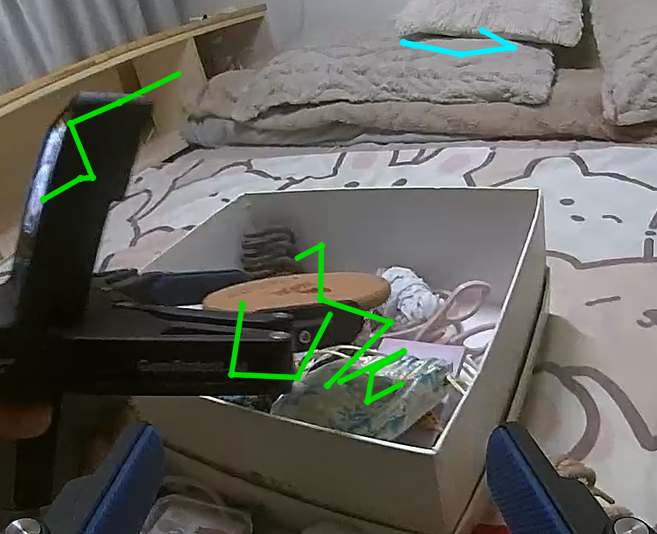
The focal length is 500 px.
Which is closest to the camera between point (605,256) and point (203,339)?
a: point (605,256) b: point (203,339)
b
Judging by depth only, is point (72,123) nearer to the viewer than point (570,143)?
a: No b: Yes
b
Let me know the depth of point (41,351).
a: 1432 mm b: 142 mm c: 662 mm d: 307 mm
b
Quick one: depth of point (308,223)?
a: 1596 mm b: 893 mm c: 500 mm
c
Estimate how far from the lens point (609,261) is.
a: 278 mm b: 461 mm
b
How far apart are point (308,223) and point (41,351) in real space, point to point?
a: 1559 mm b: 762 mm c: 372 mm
c
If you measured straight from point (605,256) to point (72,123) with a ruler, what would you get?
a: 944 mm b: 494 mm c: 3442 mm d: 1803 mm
b
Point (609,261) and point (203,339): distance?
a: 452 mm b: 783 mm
a
